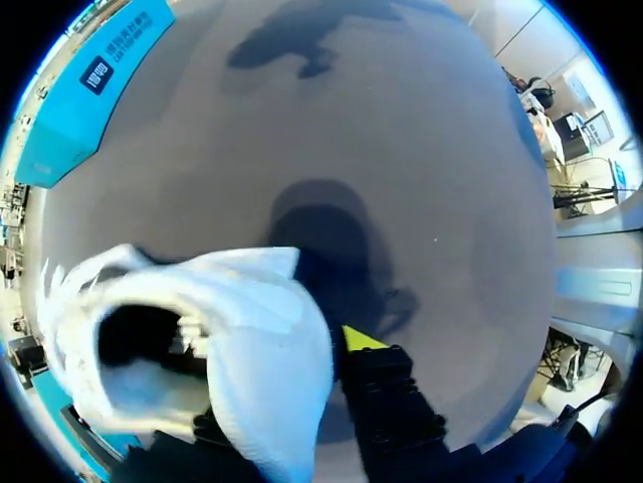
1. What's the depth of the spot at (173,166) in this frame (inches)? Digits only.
5.8
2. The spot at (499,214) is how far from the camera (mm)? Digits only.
151
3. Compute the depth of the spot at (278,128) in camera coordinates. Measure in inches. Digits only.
5.9
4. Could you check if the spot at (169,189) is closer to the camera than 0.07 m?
No.
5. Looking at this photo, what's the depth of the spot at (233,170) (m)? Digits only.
0.147
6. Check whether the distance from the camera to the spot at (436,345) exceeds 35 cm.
No.
